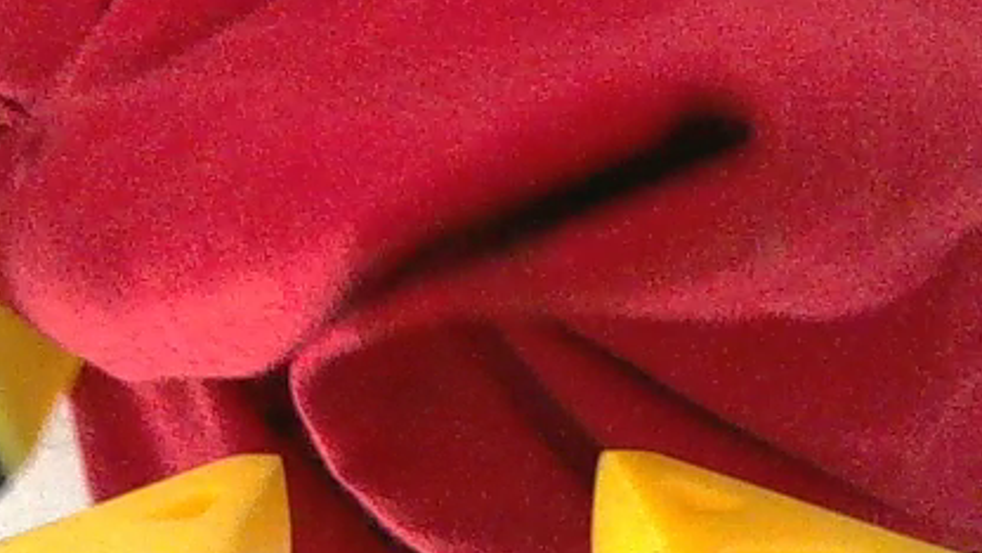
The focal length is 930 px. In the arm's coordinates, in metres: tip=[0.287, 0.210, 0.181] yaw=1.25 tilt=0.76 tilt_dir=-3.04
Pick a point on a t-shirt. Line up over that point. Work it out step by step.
T-shirt: at (577, 128)
Going straight down, the gripper lands at: (584, 444)
Offset right in the picture: about 0.013 m
Offset up in the picture: about 0.040 m
Picture right, in the arm's axes = (cos(yaw), sin(yaw)) = (cos(1.25), sin(1.25)) = (0.315, 0.949)
Picture up, in the arm's axes = (-sin(yaw), cos(yaw)) = (-0.949, 0.315)
Move = offset right * picture right + offset up * picture up = 0.013 * (0.315, 0.949) + 0.040 * (-0.949, 0.315) = (-0.034, 0.025) m
Goal = tip + move = (0.287, 0.210) + (-0.034, 0.025) = (0.253, 0.235) m
Length of the move = sqrt((-0.034)^2 + 0.025^2) = 0.042 m
Lined up to begin with (within 0.02 m)? 0.042 >= 0.02, so no
